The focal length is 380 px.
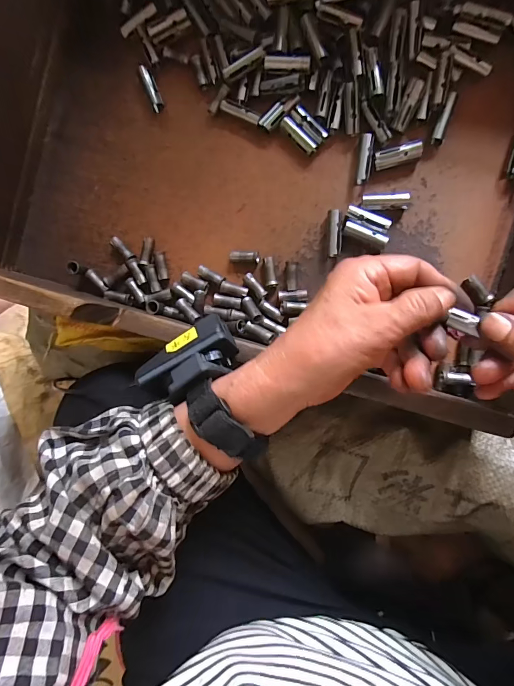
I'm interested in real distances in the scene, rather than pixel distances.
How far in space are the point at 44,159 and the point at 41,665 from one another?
392 mm

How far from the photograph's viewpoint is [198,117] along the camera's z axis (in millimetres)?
338

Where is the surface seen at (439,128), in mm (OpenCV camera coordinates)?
(145, -170, 302)

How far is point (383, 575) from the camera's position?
528mm

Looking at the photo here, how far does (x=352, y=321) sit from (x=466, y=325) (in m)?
0.071

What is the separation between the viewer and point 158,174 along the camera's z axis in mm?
344

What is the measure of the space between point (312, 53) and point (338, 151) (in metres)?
0.075

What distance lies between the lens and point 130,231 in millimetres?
353

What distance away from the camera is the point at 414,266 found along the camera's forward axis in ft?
0.760

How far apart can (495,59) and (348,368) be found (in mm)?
288

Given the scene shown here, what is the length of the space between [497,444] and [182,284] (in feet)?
0.958

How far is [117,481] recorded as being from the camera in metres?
0.228

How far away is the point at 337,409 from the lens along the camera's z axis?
0.345 metres

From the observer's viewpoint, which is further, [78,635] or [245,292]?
[245,292]

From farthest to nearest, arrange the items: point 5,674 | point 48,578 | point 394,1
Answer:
1. point 394,1
2. point 48,578
3. point 5,674

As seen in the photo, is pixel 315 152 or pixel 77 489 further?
pixel 315 152

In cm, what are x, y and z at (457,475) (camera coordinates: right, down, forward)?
(16.5, 10.9, 31.5)

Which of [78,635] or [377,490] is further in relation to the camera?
[377,490]

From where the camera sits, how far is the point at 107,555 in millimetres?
233

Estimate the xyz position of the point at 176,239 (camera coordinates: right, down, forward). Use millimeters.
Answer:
(-73, -95, 348)

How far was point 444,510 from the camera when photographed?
314mm

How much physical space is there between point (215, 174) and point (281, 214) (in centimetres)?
7.0

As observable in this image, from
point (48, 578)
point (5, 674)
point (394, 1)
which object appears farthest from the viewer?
point (394, 1)
